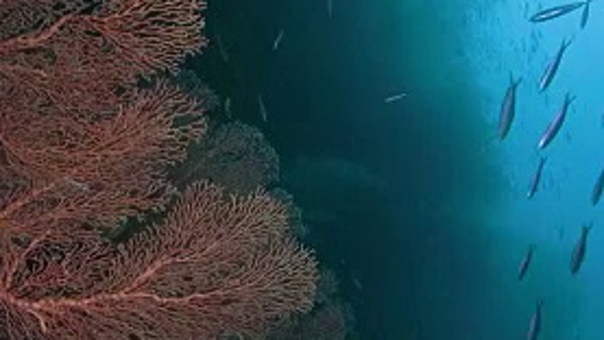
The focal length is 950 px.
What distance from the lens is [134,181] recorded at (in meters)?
3.66

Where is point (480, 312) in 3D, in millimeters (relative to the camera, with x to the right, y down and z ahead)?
(4659, 3727, 24943)

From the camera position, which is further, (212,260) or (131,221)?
(131,221)

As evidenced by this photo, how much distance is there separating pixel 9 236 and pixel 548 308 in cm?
2705

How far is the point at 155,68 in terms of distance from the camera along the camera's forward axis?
3.68 metres

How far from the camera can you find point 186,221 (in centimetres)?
372

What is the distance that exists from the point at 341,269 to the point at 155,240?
14803 mm

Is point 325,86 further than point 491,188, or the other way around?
point 491,188

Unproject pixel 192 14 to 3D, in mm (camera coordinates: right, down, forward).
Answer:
(-415, -593, 3598)

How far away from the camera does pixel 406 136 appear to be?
67.3ft

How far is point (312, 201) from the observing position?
58.7ft

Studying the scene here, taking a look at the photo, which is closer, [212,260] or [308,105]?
[212,260]

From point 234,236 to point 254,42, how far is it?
10.8 m

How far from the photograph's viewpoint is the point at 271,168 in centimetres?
589

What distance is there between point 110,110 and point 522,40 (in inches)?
2535

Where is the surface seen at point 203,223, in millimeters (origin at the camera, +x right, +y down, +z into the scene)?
(-387, 210, 3732)

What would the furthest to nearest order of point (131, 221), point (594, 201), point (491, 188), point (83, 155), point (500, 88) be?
point (500, 88)
point (491, 188)
point (594, 201)
point (131, 221)
point (83, 155)

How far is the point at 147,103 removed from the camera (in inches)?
141

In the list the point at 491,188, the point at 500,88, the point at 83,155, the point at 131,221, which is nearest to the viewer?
the point at 83,155

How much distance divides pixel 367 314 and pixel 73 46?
1582 cm

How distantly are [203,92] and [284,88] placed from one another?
1054cm

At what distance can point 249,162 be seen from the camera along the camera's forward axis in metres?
5.75

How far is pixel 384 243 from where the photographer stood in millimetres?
20035
